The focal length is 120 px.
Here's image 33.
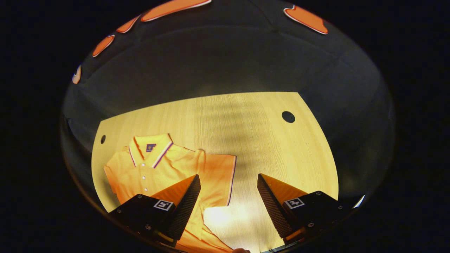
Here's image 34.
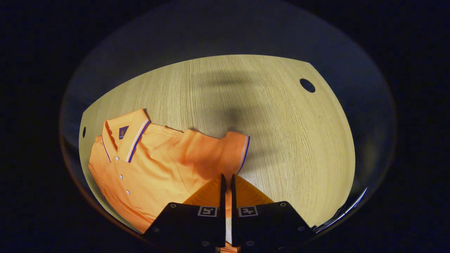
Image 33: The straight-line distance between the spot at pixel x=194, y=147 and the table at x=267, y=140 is 8.2 in.
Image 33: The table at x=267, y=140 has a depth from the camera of 12.3 in.
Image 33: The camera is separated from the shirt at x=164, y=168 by 10.4 in.
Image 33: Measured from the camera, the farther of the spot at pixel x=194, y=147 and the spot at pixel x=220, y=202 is the spot at pixel x=194, y=147.
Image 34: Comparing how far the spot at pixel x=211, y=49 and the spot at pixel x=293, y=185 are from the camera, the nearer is the spot at pixel x=293, y=185.
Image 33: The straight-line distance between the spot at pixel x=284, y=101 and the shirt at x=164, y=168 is 19.4 in.
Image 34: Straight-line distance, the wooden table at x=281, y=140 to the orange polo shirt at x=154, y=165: 9.0 in.
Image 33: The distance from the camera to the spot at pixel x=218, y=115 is 14.4 in.
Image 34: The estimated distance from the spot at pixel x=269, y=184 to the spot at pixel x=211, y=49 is 14.3 in.
